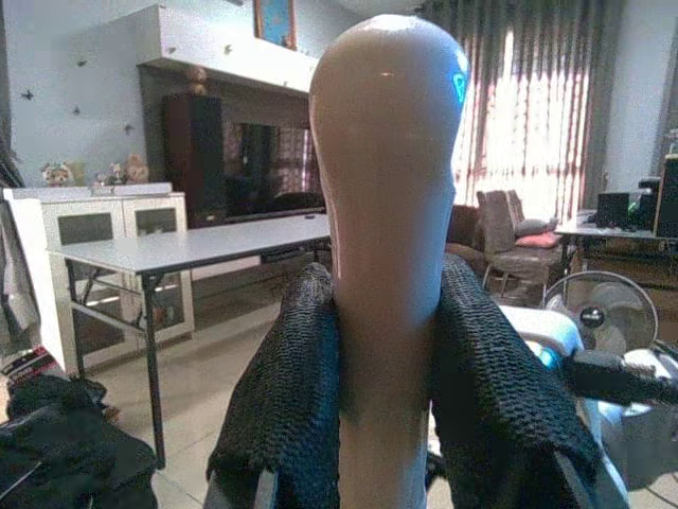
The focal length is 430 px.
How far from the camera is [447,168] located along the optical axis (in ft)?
0.23

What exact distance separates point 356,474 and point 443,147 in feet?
0.24

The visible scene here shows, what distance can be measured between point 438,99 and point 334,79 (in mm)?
17

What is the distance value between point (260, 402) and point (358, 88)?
49mm

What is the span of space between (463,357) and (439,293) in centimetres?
1.4

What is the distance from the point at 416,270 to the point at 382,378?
0.02 m

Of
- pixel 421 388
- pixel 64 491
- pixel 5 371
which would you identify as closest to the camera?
pixel 421 388

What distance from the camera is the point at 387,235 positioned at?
70 mm

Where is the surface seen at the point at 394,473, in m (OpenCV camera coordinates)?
(0.011, 0.049, 0.094)

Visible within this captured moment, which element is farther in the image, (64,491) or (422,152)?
(64,491)

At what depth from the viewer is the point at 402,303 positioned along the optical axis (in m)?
0.07

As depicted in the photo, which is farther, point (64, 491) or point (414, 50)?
point (64, 491)

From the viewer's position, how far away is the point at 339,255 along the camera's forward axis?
0.08 m

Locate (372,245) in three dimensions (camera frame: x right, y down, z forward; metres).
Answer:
(0.005, -0.001, 0.071)

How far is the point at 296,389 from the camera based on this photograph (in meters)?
0.06

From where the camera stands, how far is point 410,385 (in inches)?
3.21

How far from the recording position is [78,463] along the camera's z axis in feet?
3.09

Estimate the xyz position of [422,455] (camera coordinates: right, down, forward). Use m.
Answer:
(0.018, 0.047, 0.098)

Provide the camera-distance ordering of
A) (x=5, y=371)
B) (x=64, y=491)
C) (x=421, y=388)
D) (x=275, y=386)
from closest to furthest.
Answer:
(x=275, y=386), (x=421, y=388), (x=64, y=491), (x=5, y=371)

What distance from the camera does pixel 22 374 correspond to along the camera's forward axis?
1.18 m

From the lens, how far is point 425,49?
0.07 metres

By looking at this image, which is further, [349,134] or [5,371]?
[5,371]
